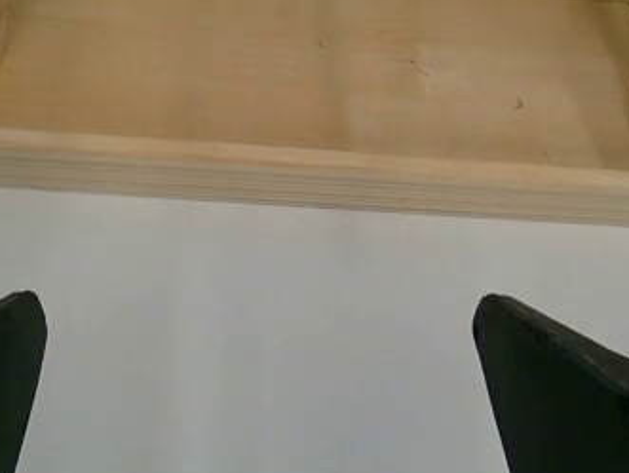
> please estimate depth for the spot at pixel (447, 310)
0.502 metres
> I want the one farther from the camera, the bare bench at pixel (274, 386) or the spot at pixel (563, 31).
the spot at pixel (563, 31)
> How far into the scene is the spot at pixel (424, 458), counting from the camera?
0.457 metres
